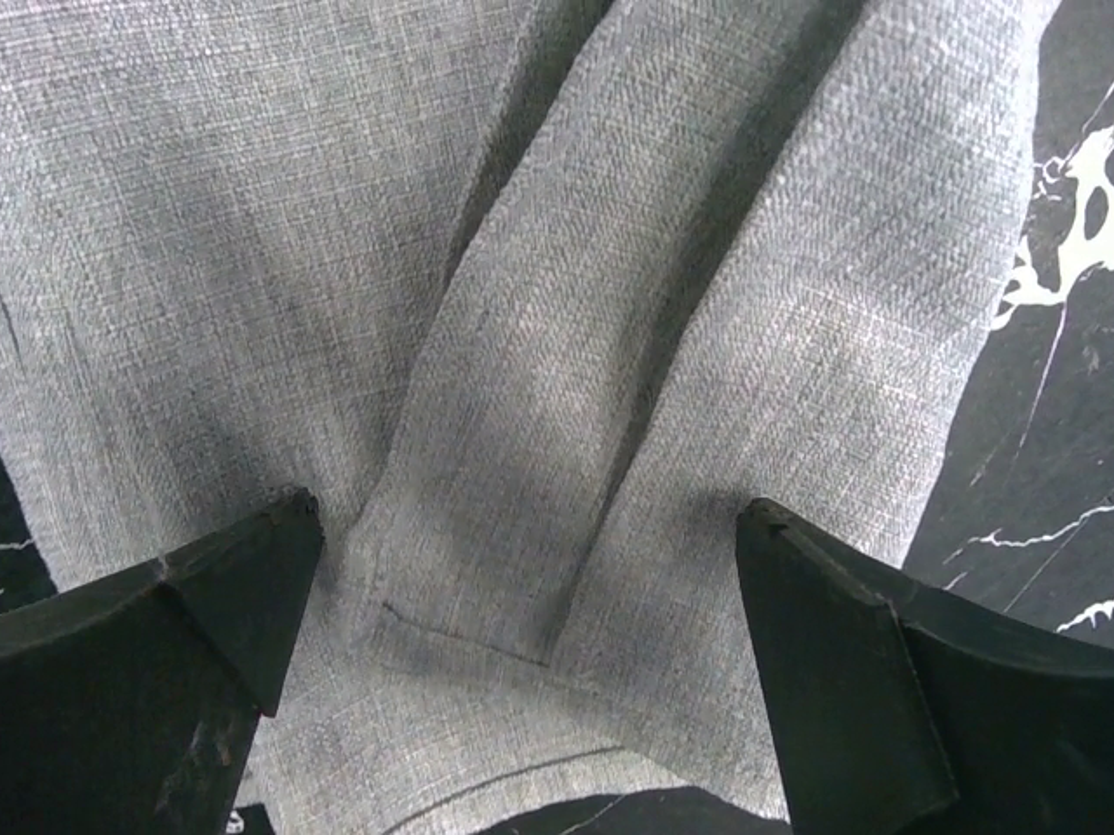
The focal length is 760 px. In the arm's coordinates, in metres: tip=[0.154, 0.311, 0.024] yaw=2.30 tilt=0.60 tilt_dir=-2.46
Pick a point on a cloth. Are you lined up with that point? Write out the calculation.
Cloth: at (530, 270)
Where the gripper would land if lowered straight down: (520, 512)
Error right in the picture ≈ 0.003 m
Error up in the picture ≈ 0.047 m
Picture right, in the arm's axes = (cos(yaw), sin(yaw)) = (cos(2.30), sin(2.30)) = (-0.666, 0.746)
Picture up, in the arm's axes = (-sin(yaw), cos(yaw)) = (-0.746, -0.666)
Move = error right × picture right + error up × picture up = 0.003 × (-0.666, 0.746) + 0.047 × (-0.746, -0.666) = (-0.037, -0.029) m
Goal = tip + move = (0.154, 0.311) + (-0.037, -0.029) = (0.117, 0.282) m
Length of the move = √((-0.037)² + (-0.029)²) = 0.047 m
Lined up (within 0.02 m)? 0.047 ≥ 0.02, so no
